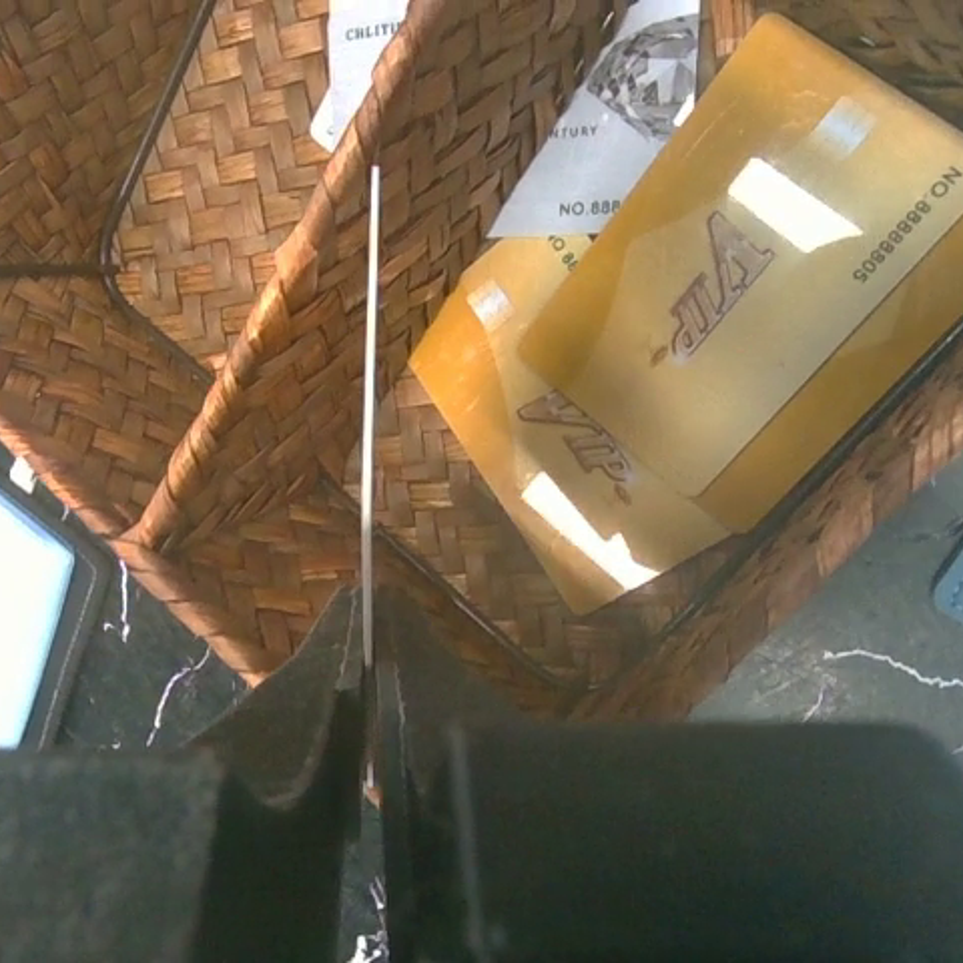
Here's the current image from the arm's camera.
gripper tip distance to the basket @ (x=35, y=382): 4.0 in
